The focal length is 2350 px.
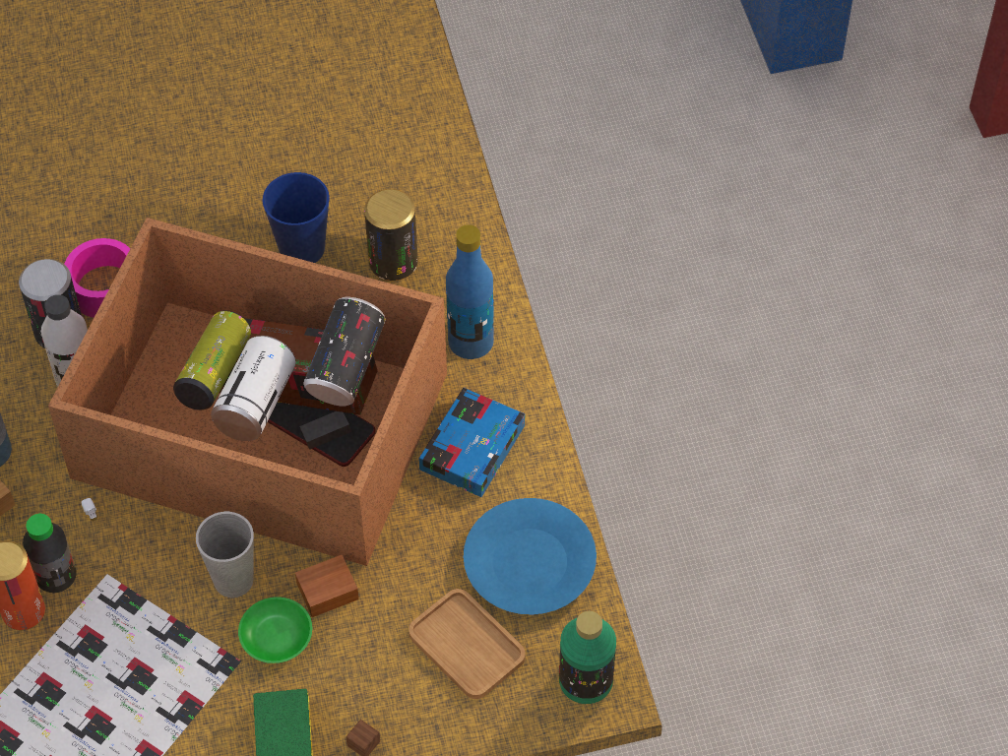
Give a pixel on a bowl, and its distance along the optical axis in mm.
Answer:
(275,630), 2843 mm

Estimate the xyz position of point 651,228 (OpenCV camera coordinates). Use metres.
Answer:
(0.274, -0.278, 4.369)

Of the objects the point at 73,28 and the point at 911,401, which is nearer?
the point at 73,28

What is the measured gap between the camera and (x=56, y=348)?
293.5 centimetres

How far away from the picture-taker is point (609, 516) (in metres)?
4.029

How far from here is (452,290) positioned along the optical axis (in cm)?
295.4

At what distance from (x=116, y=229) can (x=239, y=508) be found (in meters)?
0.512

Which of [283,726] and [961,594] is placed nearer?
[283,726]

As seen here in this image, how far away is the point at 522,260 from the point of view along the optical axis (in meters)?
4.330

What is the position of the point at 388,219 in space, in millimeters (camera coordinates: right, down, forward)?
(-150, -206, 3039)

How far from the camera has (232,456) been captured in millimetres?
2785

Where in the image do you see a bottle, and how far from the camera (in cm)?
(48, 554), 280.4 cm

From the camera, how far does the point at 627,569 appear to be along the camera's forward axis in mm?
3972

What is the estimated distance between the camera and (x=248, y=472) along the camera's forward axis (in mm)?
2796

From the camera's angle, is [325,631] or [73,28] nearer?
[325,631]

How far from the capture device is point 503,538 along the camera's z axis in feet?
9.553

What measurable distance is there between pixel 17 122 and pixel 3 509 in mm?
635

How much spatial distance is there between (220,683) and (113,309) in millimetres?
488

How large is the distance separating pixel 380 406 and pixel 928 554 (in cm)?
133.2
